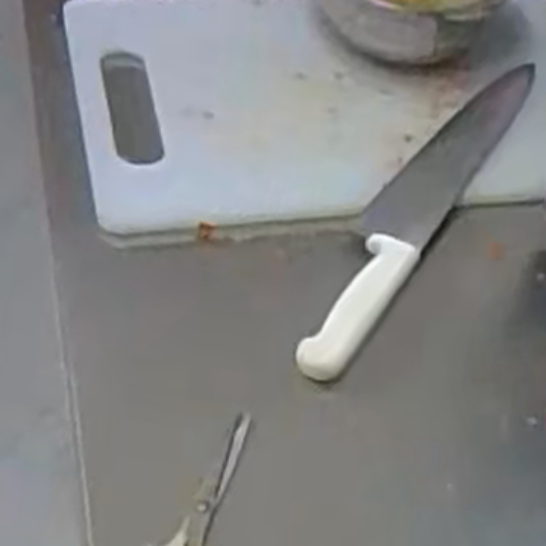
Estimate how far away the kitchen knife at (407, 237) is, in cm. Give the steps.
Edge pixels: (521, 64), (306, 379)
True span parallel to the image plane ≈ 26.3 cm
Span in the image = √((521 − 306)² + (379 − 64)²) = 381 px
Focal length ≈ 1170 px
Depth = focal length × true span / span in the image = 1170 × 26.3 / 381 = 80.8 cm
